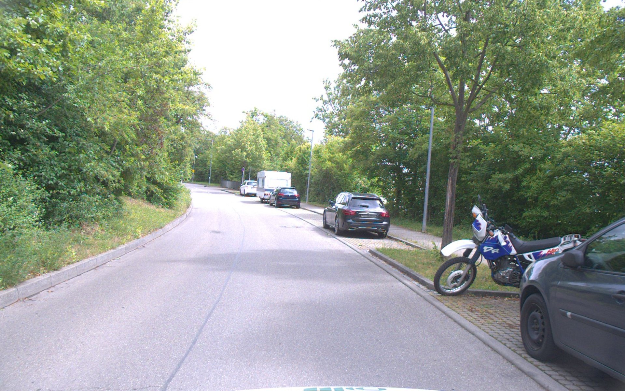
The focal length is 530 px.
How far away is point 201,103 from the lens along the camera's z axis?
27.4m

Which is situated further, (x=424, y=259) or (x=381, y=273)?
(x=424, y=259)

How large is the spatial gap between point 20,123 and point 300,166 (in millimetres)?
40231

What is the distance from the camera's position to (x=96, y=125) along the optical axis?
11157 millimetres

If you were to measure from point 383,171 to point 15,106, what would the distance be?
66.7 feet

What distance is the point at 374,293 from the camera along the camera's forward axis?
8.12 m

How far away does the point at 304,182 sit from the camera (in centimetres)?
5129

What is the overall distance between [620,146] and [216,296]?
1141 cm

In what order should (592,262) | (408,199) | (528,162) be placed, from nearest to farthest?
(592,262) → (528,162) → (408,199)

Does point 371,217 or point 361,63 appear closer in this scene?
point 361,63

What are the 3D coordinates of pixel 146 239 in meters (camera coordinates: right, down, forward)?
(-4.55, 1.20, 14.02)

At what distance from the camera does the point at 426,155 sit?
2263 cm

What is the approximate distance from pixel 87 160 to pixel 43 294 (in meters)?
3.68

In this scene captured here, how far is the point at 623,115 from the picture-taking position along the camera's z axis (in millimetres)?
16951

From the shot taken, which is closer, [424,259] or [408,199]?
[424,259]

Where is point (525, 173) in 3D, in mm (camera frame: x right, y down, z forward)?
(6747, -584, 17063)

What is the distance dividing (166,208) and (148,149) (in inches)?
358

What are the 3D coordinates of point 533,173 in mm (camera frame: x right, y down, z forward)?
(6945, -582, 16905)

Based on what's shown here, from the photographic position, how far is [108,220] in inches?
544

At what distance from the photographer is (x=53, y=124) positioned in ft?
31.4

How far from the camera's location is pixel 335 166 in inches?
1468

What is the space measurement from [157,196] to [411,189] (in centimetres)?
1231

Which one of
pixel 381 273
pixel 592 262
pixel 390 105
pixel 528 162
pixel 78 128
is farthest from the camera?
pixel 528 162
